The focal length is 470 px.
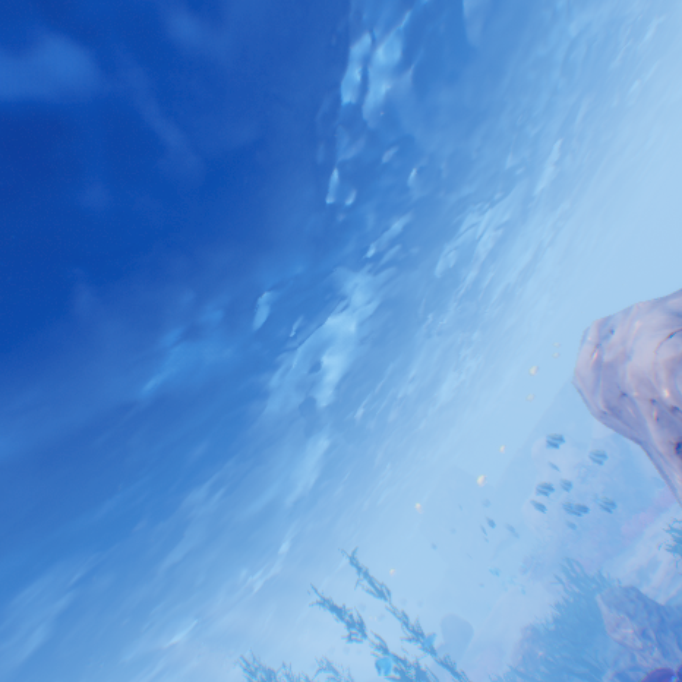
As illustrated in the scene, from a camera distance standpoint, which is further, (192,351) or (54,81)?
(192,351)

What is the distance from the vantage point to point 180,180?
344 inches

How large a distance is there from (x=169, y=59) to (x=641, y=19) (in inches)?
1109

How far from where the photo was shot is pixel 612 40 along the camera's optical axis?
23.1m

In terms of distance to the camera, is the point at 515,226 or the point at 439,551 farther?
the point at 439,551

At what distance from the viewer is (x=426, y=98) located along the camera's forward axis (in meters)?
13.7

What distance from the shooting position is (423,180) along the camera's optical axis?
16.2 metres

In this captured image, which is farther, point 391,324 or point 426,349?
point 426,349

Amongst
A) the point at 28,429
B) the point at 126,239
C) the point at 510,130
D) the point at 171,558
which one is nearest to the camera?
the point at 126,239

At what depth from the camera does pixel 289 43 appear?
29.4 ft

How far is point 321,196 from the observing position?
12.3m

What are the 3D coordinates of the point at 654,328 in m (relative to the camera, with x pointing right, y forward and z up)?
(4.61, 7.24, 0.20)

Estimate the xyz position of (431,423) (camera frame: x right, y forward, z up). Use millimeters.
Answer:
(7320, 39734, -6794)

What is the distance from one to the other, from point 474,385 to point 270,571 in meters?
26.6

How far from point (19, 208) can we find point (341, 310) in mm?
11140

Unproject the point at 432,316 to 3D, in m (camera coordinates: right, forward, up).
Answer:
(4.72, 24.94, 1.31)

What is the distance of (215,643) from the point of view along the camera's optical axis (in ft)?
88.1

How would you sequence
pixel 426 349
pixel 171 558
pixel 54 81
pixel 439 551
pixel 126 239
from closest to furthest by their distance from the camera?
pixel 54 81 < pixel 126 239 < pixel 171 558 < pixel 426 349 < pixel 439 551

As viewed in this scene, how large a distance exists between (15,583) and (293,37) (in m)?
14.1

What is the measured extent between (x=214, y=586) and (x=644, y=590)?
17.0 m

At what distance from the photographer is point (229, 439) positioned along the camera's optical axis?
15.6m

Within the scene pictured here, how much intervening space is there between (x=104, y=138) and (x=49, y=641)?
1480 centimetres

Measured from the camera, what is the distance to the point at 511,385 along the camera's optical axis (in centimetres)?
6864
